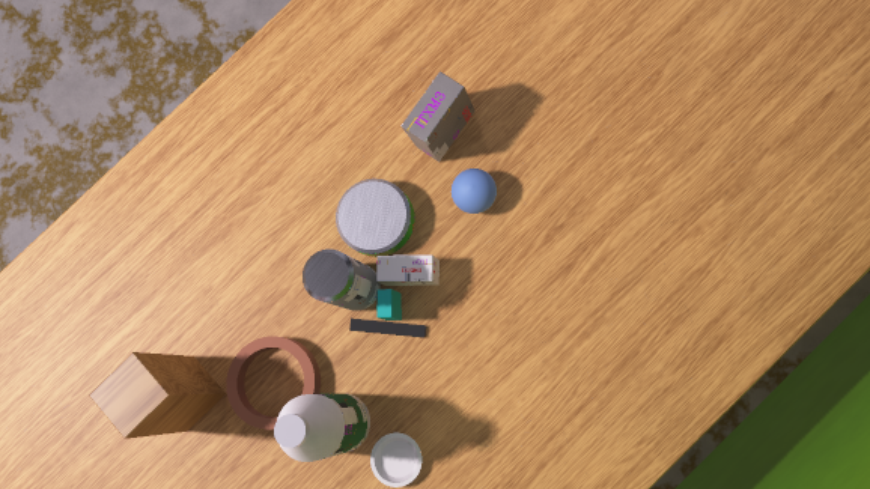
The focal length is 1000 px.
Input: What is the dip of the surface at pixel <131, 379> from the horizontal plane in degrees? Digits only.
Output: 0
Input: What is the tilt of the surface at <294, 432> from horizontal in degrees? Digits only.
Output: 1
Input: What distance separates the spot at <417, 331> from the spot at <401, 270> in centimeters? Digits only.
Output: 8
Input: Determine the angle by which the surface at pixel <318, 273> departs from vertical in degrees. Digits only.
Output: 90
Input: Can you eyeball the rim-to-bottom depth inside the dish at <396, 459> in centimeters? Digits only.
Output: 1
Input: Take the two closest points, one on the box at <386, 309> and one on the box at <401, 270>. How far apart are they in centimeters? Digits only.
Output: 1
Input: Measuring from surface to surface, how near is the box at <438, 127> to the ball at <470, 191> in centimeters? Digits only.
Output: 3
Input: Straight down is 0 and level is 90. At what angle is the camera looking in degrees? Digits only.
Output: 12
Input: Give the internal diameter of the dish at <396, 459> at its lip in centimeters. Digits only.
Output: 5
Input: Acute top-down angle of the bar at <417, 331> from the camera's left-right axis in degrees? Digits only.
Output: 6
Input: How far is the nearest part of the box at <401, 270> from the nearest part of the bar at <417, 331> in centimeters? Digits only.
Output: 4
